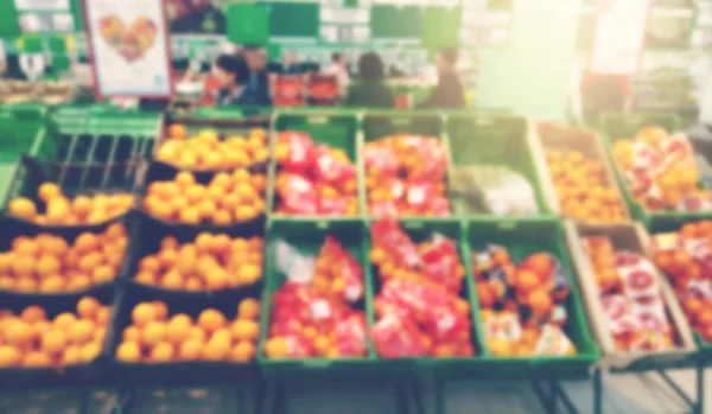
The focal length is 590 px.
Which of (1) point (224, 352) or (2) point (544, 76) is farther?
(2) point (544, 76)

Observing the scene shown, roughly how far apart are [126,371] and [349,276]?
1.08 m

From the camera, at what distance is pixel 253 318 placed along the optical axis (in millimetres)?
2713

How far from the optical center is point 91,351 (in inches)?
97.3

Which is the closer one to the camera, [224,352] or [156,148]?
[224,352]

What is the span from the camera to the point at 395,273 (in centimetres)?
284

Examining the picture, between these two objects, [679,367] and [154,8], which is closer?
[679,367]

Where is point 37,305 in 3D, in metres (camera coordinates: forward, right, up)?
(2.71, -1.47, -0.46)

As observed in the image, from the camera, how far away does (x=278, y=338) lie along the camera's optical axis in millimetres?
2559

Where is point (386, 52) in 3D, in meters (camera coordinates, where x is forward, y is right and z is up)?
(7.98, 0.41, 2.10)

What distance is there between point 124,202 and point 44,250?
1.55 feet

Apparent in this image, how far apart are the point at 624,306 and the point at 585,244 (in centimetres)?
40

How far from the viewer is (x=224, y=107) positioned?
3.86 m

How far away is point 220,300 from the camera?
9.02 feet

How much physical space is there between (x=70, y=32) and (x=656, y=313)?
713cm

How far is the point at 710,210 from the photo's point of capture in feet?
11.4

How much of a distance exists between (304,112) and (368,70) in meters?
1.58

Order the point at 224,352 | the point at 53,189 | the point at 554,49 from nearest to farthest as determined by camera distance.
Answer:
the point at 224,352 < the point at 53,189 < the point at 554,49

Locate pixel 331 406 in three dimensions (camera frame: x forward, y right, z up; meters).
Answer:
(3.49, -0.14, -1.19)

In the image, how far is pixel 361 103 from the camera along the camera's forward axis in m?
5.09

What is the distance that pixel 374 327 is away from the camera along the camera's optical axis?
8.52ft

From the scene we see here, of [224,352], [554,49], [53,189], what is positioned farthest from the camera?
[554,49]

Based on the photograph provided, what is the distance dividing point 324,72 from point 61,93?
3.20 metres
